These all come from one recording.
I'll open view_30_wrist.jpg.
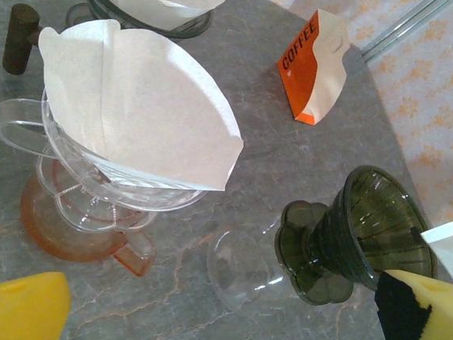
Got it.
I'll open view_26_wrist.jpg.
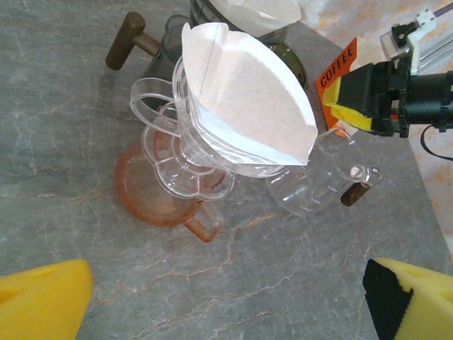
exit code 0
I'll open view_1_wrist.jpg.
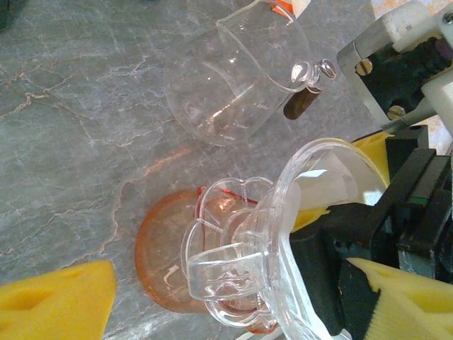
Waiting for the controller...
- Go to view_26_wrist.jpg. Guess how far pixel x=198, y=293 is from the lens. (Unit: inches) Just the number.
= 11.7
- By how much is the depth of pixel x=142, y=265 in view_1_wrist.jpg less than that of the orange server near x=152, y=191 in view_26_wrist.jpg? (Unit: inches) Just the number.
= 3.2
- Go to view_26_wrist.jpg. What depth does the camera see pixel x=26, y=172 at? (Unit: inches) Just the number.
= 10.0
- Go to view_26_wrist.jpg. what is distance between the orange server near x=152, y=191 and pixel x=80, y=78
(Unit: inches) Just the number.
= 6.1
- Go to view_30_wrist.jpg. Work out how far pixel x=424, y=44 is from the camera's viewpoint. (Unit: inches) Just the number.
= 31.2
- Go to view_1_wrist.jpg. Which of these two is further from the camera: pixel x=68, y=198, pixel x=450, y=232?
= pixel x=68, y=198
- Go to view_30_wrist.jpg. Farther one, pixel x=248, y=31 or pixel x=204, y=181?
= pixel x=248, y=31
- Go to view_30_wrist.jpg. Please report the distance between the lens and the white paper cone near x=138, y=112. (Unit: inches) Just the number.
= 6.3
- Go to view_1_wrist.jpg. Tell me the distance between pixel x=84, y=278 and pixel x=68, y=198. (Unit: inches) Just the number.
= 6.0
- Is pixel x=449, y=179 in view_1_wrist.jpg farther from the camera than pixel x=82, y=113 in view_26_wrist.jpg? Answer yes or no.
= No
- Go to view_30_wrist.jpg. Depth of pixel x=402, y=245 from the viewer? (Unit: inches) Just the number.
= 10.4
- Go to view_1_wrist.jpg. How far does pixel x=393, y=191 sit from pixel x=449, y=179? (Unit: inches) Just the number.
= 1.1
